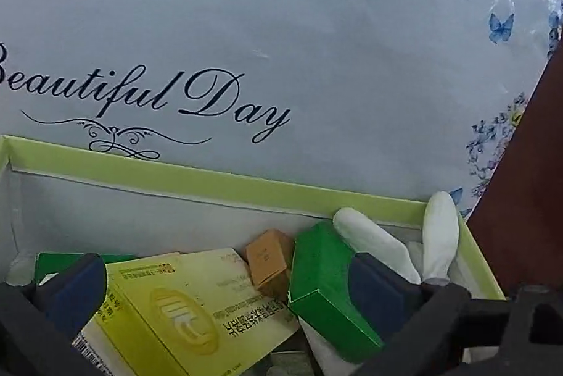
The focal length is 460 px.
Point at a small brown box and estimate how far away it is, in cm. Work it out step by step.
Pixel: (268, 262)
Endpoints: (262, 294), (272, 229)
Span in pixels = sqrt((272 - 262)^2 + (294 - 229)^2) = 66 px
Actual span: about 3.8 cm
Depth = focal length * actual span / span in pixels = 460 * 3.8 / 66 = 26.5 cm
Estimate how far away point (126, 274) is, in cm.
17.9
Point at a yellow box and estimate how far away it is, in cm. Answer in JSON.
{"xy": [196, 317], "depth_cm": 18.5}
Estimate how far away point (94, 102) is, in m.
0.221
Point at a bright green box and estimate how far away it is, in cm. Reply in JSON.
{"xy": [328, 295], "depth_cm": 20.8}
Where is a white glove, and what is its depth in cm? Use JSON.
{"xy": [439, 224], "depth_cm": 25.5}
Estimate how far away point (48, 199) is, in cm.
24.6
